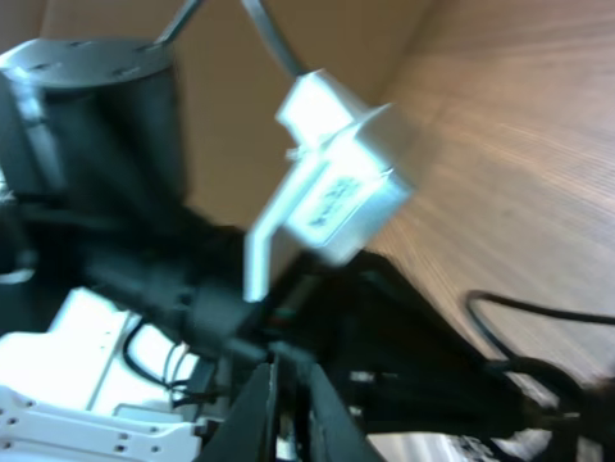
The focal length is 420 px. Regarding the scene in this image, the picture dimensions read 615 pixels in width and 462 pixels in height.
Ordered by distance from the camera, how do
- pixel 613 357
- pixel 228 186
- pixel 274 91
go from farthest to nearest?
pixel 228 186, pixel 274 91, pixel 613 357

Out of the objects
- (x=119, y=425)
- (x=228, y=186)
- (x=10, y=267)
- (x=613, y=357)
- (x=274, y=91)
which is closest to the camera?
(x=10, y=267)

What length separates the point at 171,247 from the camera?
0.570 ft

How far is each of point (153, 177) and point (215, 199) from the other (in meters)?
0.705

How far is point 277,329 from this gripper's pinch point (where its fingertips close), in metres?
0.041

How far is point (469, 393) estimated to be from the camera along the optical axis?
0.151 metres

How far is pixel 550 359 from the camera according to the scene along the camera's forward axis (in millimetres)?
296

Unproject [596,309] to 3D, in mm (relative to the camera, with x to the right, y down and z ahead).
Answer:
(192, 52, 281)

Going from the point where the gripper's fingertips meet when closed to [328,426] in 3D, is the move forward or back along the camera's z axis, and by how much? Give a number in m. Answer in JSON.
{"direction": "back", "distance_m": 0.031}

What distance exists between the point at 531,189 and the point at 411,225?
0.168 metres

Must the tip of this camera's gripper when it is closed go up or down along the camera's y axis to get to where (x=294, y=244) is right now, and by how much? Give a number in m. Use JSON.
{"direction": "up", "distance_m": 0.030}

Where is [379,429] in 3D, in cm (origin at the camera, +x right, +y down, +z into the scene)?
(2.9, 7.8, 16.5)

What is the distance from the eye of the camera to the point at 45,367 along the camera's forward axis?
273.4 centimetres

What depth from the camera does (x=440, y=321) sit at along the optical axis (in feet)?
0.536

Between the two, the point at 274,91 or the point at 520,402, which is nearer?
the point at 520,402

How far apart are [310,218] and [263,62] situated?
0.699 metres

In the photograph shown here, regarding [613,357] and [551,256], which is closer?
[613,357]

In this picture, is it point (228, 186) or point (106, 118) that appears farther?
point (228, 186)

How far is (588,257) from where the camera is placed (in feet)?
0.986

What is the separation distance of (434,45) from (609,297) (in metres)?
0.515

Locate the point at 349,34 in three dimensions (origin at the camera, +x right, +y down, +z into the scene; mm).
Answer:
(75, -358, 754)

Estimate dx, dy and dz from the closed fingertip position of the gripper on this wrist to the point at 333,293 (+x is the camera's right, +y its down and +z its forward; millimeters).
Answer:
(13, -12, 58)

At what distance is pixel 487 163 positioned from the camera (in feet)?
1.436

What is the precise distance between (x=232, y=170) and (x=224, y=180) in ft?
0.088

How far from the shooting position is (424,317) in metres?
0.160

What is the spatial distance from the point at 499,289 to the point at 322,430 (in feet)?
1.110

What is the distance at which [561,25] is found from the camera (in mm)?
420
